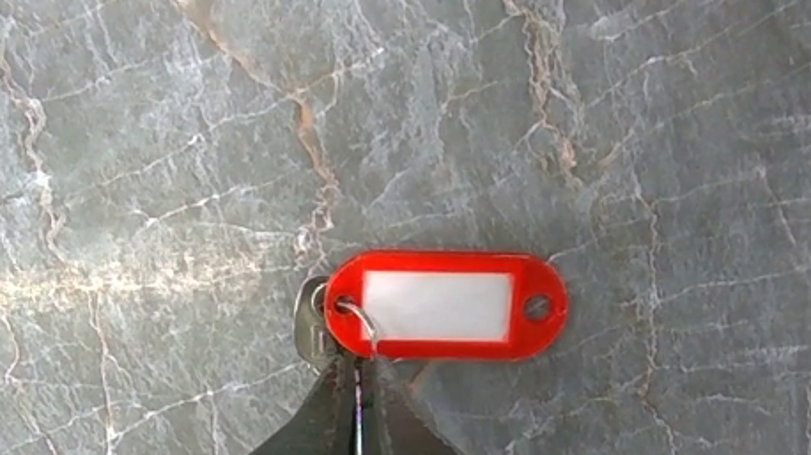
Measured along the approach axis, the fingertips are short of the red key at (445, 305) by 0.8 centimetres.
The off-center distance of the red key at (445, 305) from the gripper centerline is 1.7 centimetres to the right.
